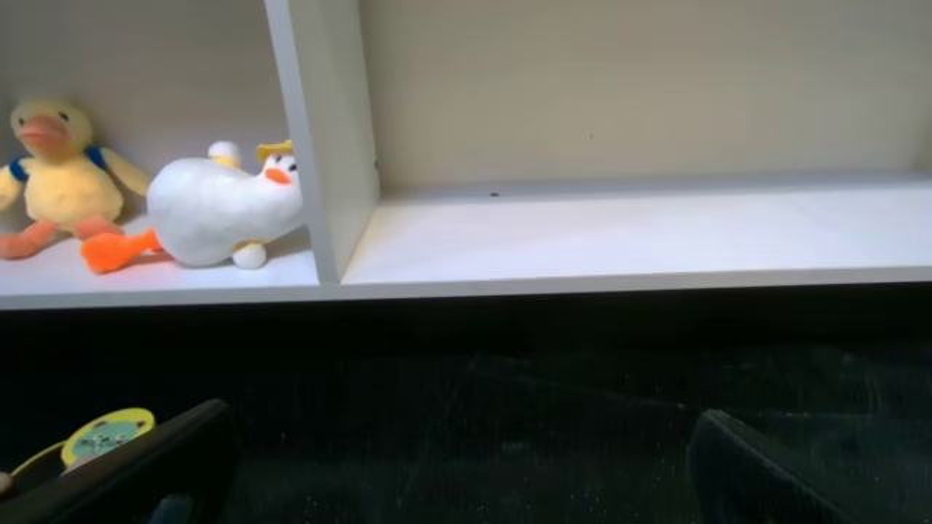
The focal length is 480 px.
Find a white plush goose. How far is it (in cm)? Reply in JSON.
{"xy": [219, 211], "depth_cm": 31.6}
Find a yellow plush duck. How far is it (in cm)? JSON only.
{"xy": [58, 173], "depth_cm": 38.1}
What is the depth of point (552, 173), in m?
0.471
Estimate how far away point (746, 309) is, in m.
0.410
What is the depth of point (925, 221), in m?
0.360
